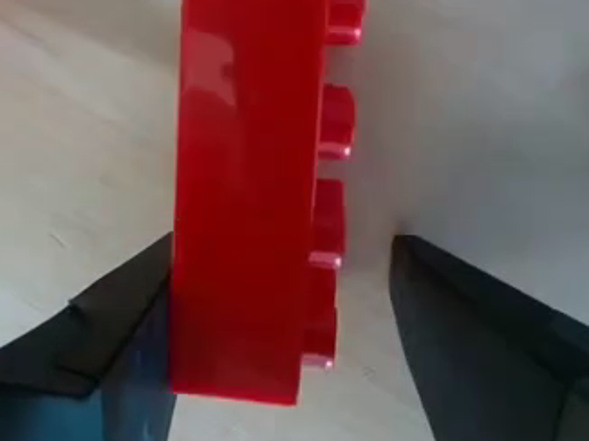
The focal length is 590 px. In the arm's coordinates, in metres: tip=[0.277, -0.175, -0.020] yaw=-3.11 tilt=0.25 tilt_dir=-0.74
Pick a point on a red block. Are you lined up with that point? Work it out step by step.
Red block: pixel (250, 174)
Spot straight below the gripper: (303, 263)
Error right in the image ≈ -0.005 m
Error up in the image ≈ 0.022 m
Image right, in the arm's axes = (cos(yaw), sin(yaw)) = (cos(-3.11), sin(-3.11)) = (-1.000, -0.032)
Image up, in the arm's axes = (-sin(yaw), cos(yaw)) = (0.032, -1.000)
Move = error right × image right + error up × image up = -0.005 × (-1.000, -0.032) + 0.022 × (0.032, -1.000) = (0.006, -0.022) m
New position = tip + move = (0.277, -0.175) + (0.006, -0.022) = (0.283, -0.197) m
Distance to move = √(0.006² + (-0.022)²) = 0.023 m
Lined up (within 0.02 m)? 0.023 ≥ 0.02, so no
